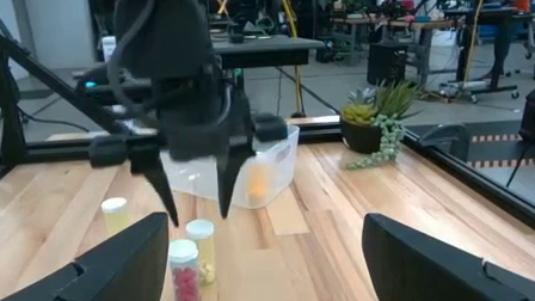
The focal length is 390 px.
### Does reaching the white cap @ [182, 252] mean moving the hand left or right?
left

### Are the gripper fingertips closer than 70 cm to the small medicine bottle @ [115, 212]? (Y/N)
Y

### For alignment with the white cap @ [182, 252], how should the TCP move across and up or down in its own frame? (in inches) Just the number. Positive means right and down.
-2, 5

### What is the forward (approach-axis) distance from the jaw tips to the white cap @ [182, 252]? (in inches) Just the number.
8

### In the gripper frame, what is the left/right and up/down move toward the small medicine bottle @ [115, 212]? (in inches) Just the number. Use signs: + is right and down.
-5, 6

